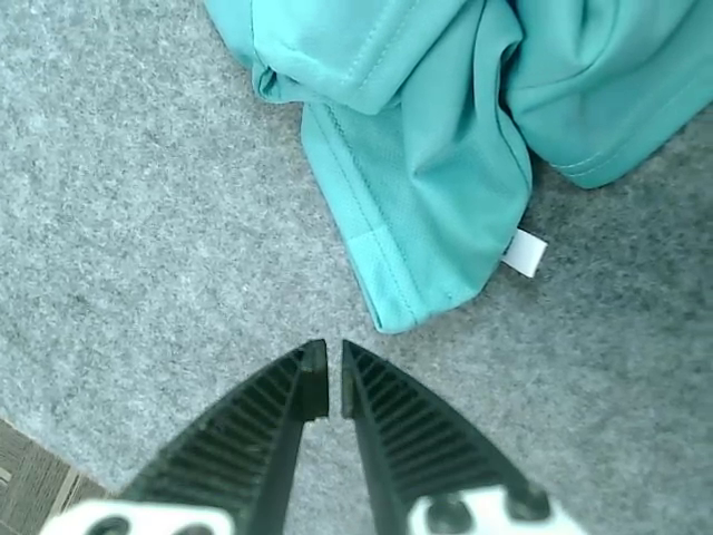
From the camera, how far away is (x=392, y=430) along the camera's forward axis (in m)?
0.098

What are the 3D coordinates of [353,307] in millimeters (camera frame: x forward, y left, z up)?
(207, 0, -16)

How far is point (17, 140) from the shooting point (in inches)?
8.96

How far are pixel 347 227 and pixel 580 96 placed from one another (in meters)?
0.091

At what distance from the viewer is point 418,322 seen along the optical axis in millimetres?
185

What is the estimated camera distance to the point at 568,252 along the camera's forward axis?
0.614 ft

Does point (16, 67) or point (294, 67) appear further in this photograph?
point (16, 67)

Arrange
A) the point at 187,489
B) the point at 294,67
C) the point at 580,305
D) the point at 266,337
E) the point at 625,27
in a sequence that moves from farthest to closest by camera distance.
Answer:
1. the point at 266,337
2. the point at 580,305
3. the point at 294,67
4. the point at 625,27
5. the point at 187,489

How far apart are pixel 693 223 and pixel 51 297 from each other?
10.54 inches

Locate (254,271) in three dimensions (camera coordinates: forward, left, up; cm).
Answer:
(21.3, 4.2, -0.1)

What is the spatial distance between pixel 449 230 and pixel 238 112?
0.324 ft

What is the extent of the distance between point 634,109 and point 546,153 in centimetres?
3.2

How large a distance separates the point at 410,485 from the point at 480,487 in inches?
0.44

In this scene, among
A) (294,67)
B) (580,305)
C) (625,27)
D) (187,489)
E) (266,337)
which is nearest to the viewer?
(187,489)

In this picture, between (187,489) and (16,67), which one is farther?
(16,67)

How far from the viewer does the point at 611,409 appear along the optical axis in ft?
0.628

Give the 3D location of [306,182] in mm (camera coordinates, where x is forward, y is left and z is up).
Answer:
(204, 19, 35)

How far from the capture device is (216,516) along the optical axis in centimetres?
7.3

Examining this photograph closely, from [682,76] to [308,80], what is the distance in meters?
0.124

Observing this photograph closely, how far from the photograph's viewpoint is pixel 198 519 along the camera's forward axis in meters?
0.073

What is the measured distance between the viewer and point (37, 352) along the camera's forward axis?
0.239m

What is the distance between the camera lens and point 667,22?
154mm

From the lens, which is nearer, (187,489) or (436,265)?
(187,489)
